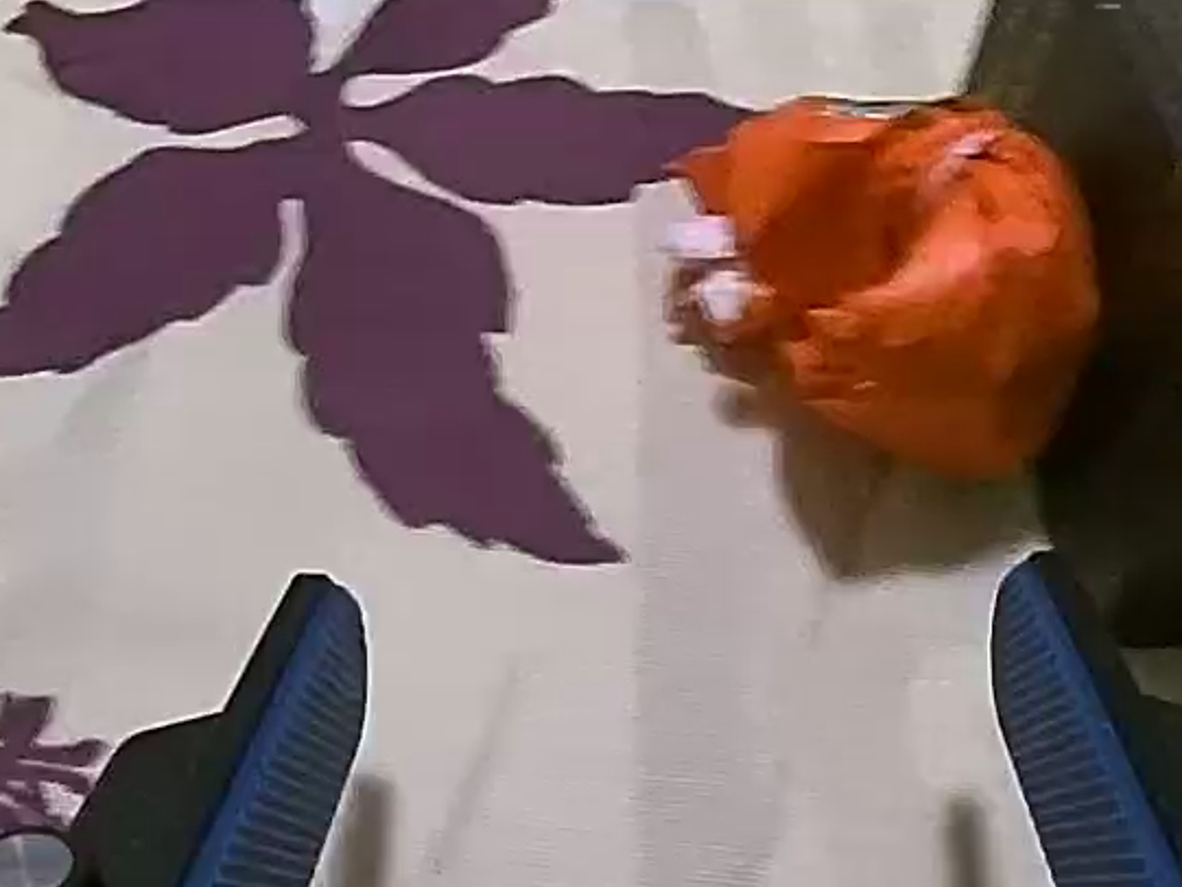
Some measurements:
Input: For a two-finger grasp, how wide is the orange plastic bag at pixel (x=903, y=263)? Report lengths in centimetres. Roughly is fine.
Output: Around 4 cm, I'd say.
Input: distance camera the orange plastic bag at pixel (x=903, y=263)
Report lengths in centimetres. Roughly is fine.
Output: Depth: 15 cm.
